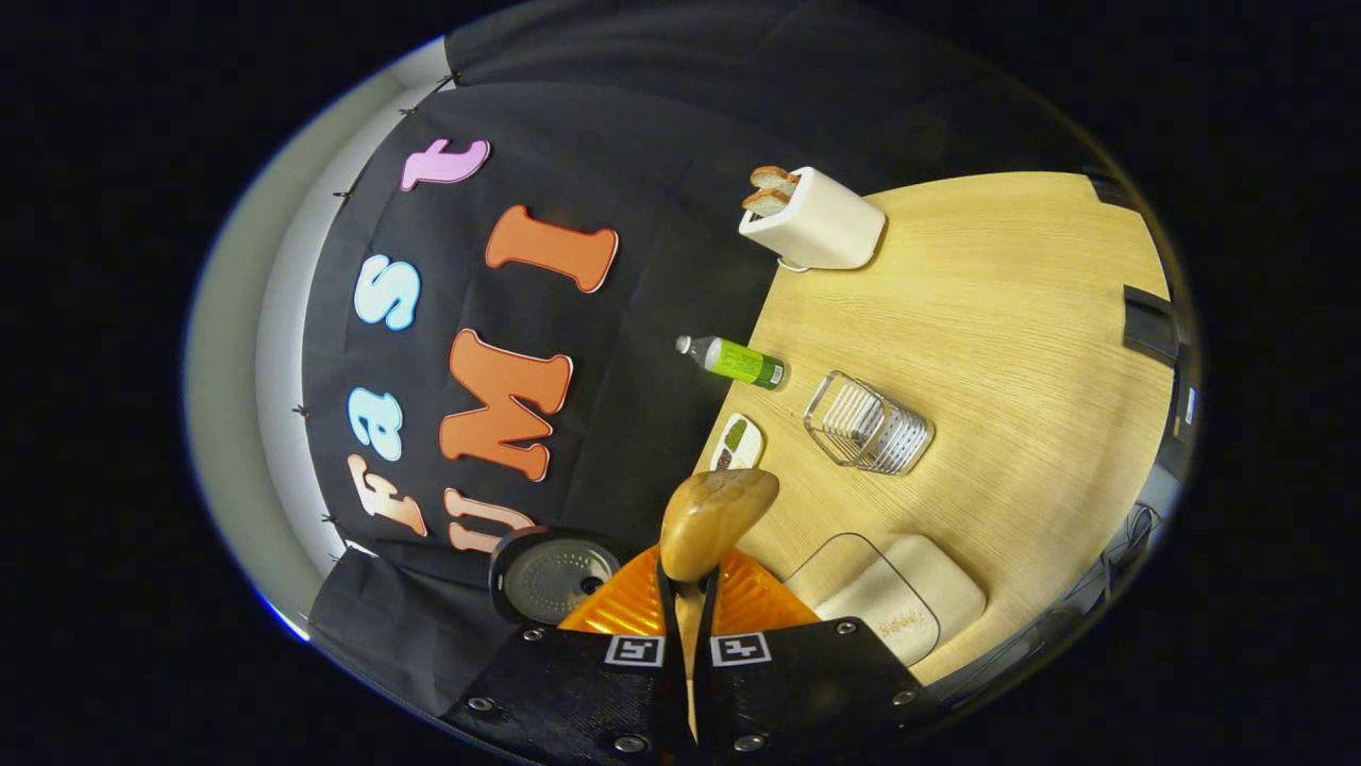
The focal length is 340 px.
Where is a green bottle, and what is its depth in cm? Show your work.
Pixel: (734, 360)
Endpoints: (676, 342), (783, 378)
Size in the image = sqrt((783 - 676)**2 + (378 - 342)**2) = 113 px
Physical size ~ 19.0 cm
Distance = focal length * physical size / size in the image = 340 * 19.0 / 113 = 57.2 cm
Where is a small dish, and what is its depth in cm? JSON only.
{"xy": [734, 443], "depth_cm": 66.7}
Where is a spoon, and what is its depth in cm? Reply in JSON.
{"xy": [710, 521], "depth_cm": 9.8}
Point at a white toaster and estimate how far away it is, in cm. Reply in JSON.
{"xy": [817, 220], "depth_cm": 35.9}
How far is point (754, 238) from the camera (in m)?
0.502
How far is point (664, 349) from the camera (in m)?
0.755
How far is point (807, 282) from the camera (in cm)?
59.1
